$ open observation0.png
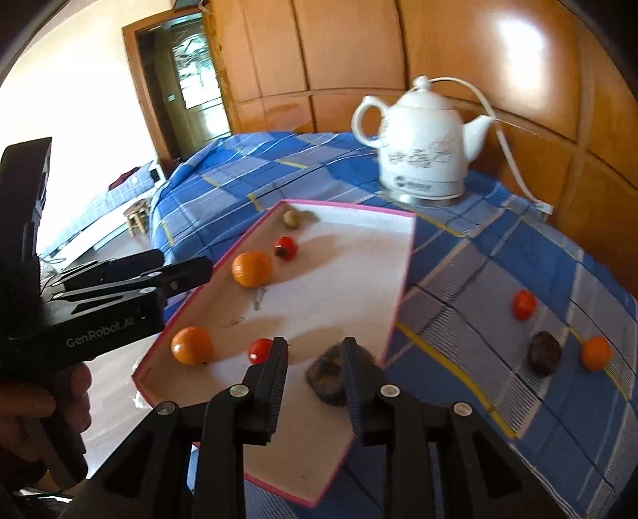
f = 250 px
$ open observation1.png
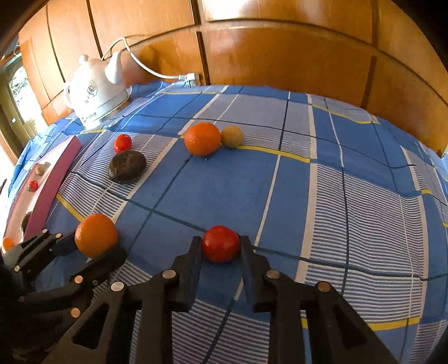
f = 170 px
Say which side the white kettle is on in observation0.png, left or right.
right
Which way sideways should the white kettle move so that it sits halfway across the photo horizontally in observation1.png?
right
